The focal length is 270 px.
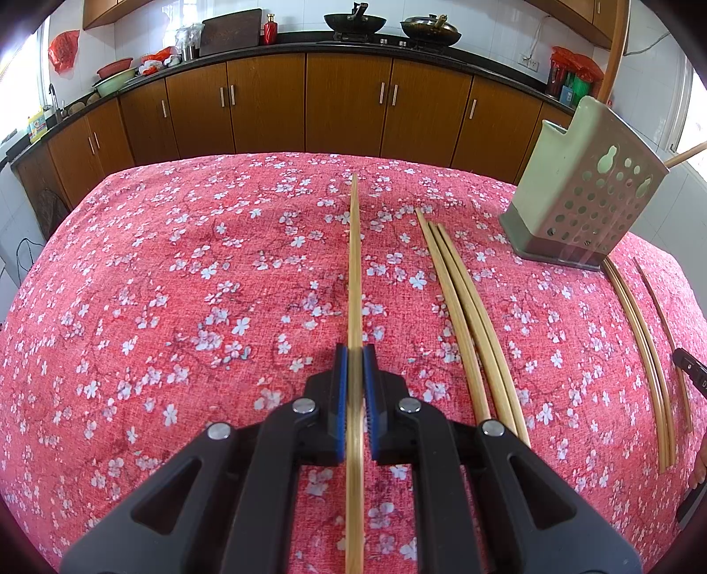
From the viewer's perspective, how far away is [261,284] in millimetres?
152

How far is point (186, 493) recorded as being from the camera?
4.2 cm

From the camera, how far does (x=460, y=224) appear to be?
0.679ft

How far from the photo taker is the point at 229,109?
3.385ft

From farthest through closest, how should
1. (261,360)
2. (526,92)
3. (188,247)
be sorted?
(526,92)
(188,247)
(261,360)

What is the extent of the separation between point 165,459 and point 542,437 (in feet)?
0.621

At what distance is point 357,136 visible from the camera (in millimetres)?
1188

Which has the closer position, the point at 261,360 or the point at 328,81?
the point at 261,360

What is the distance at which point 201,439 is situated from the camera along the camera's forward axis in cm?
5.5

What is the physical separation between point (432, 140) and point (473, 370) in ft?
4.439

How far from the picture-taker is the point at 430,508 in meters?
0.039

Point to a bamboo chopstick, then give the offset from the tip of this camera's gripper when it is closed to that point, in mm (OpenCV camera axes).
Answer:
(354, 265), offset (2, -48, 31)

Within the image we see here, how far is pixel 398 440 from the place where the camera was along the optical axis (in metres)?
0.065

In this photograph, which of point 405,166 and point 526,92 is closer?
point 405,166

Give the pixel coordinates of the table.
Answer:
(176, 287)

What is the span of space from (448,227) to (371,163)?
11.3cm

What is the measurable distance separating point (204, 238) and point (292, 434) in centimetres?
16.0

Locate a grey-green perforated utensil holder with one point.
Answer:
[583, 194]

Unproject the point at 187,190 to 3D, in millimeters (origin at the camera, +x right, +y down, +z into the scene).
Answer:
(-157, -94, 214)

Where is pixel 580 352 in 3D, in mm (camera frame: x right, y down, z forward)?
(160, 45, 136)
